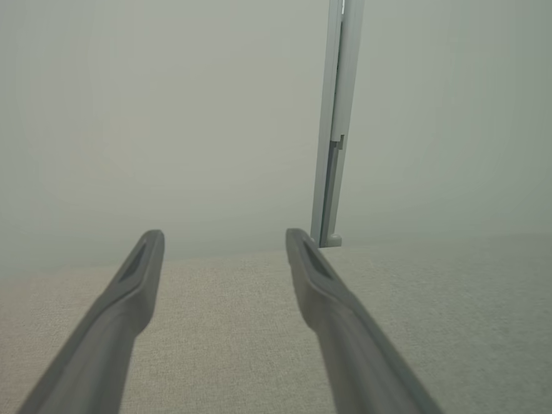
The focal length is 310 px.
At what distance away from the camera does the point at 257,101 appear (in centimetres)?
67.6

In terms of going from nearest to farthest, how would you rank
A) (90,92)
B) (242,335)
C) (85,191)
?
(242,335), (90,92), (85,191)

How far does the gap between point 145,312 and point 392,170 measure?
0.83 m

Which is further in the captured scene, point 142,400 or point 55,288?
point 55,288

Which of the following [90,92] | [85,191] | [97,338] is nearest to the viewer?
[97,338]

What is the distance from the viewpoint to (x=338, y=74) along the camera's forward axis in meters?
0.72

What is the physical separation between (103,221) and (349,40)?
0.68m

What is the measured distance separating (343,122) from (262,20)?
0.29 meters

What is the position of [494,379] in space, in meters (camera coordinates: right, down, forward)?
(0.188, 0.150, 0.281)

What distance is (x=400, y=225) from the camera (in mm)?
898

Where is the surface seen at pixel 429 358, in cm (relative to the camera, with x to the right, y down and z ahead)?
(14.1, 14.0, 29.9)

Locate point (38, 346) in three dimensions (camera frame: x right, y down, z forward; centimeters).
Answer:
(-24.4, 14.5, 27.6)

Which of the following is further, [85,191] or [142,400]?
[85,191]

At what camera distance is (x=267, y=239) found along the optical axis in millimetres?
804

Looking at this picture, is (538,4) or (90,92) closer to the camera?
(90,92)

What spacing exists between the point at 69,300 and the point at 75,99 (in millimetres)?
424

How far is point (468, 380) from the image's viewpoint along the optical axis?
0.28m

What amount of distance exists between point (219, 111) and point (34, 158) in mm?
404

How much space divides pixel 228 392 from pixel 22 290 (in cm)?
33.9

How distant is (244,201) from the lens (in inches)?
29.41

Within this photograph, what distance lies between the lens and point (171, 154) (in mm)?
659

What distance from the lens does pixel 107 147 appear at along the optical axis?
0.61m

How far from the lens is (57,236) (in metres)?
0.64
